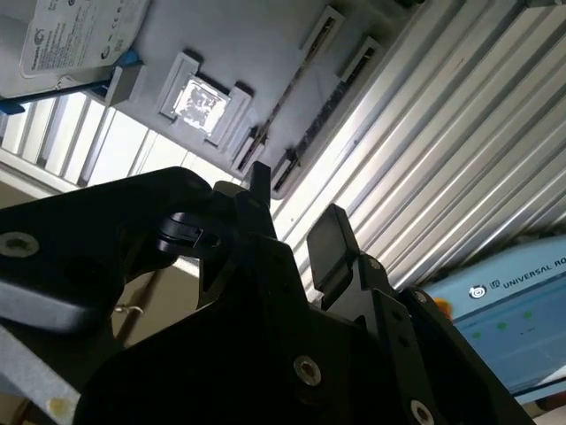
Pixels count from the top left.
Is the separation between the spot at (480, 263) and the camera under 30 inches? Reply YES or NO.
YES.

Depth reading at the spot at (428, 250)? Tell me briefly.
The camera is 14.5 inches from the spot at (428, 250).

Taking depth into account, what's the distance between the spot at (428, 250) and the spot at (26, 220)? Tell me briefly.
About 14.4 inches, straight-line.

distance the spot at (329, 35) and the spot at (422, 213)
Tell me briefly.
My estimate is 7.5 inches.

How far away does the spot at (26, 220) sit from the point where this was shot? Tell me briefly.
2.7 inches from the camera.

The spot at (140, 70) and the spot at (480, 263): distance? Tell me briefly.
Around 14.0 inches, point to point.

Farther one, the spot at (329, 35) or the spot at (495, 263)? Tell me briefly.
The farther one is the spot at (495, 263).

the spot at (140, 70) further from lens than the spot at (422, 213)
Reply YES or NO.
NO.

